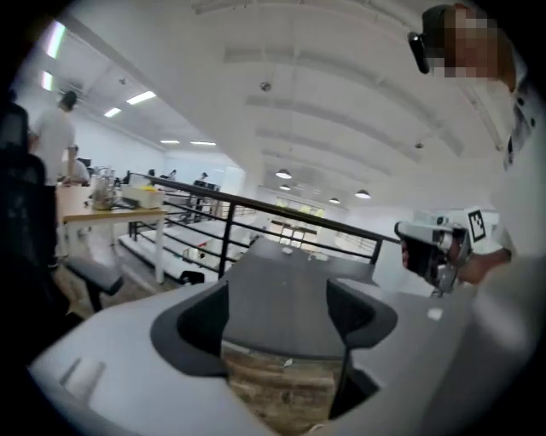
<question>closer one? point (x=313, y=158) / point (x=215, y=124)</question>
<answer>point (x=215, y=124)</answer>
<question>If I'm looking through this camera, how far away is point (x=226, y=124)?</question>
<answer>279 centimeters</answer>
<question>Point (x=159, y=213) is it farther from camera than point (x=363, y=176)?</question>
<answer>no</answer>
<question>What's the distance between point (x=226, y=124) and point (x=223, y=139)?</question>
<answer>39 centimeters</answer>
<question>Does point (x=292, y=134) or point (x=223, y=139) sit farther from the camera?</question>
<answer>point (x=292, y=134)</answer>
